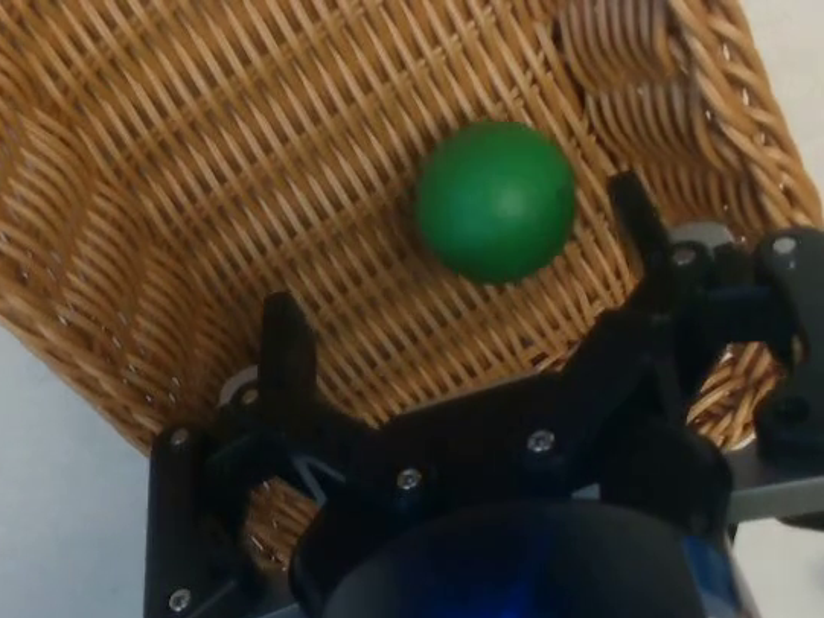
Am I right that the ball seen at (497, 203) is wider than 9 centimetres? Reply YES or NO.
NO.
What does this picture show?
A black robotic gripper is held over a woven basket with a round green object inside it.
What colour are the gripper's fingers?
The gripper's fingers are black.
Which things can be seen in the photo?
A wicker basket, a green ball, a black gripper and a pale surface.
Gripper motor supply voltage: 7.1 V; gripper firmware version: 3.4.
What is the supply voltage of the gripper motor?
7.1 V
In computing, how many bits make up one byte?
One byte is made up of eight bits.
